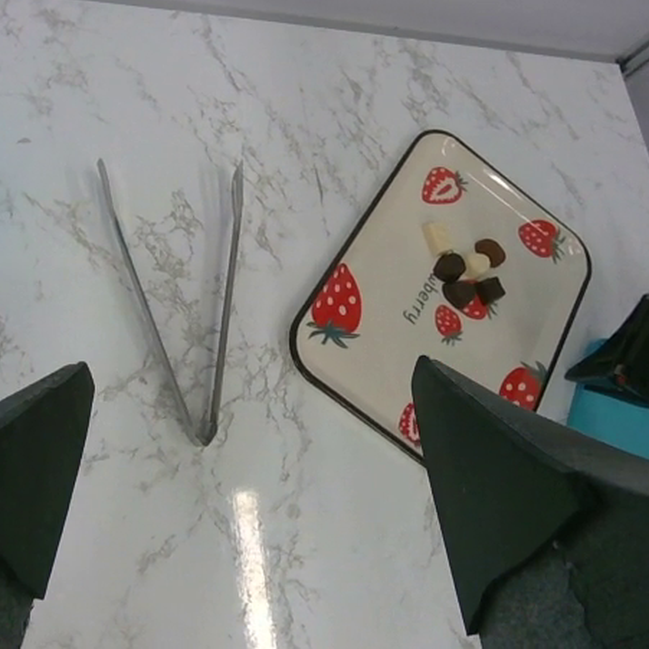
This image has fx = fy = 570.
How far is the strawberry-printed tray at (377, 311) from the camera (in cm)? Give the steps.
Actual size: about 26.3 cm
Opposite edges: (350, 237), (545, 376)
Apparent size = sqrt((545 - 350)^2 + (376 - 237)^2) = 239 px
Depth = focal length * actual size / apparent size = 570 * 26.3 / 239 = 62.7 cm
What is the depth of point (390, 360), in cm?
56.7
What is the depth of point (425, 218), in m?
0.630
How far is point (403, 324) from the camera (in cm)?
58.3
